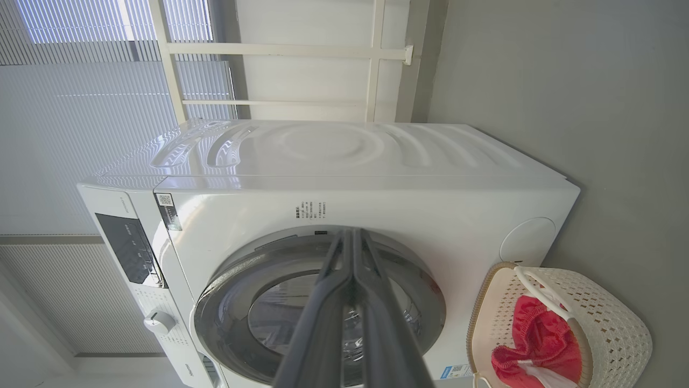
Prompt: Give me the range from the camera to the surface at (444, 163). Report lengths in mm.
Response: 479 mm.

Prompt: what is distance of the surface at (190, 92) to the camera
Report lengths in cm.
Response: 101.6 cm.

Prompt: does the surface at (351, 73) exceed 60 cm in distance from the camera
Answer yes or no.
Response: Yes.

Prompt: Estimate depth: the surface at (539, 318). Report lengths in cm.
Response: 38.6 cm.

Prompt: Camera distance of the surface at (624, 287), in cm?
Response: 35.4 cm.

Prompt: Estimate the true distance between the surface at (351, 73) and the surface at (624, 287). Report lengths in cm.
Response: 97.3 cm.

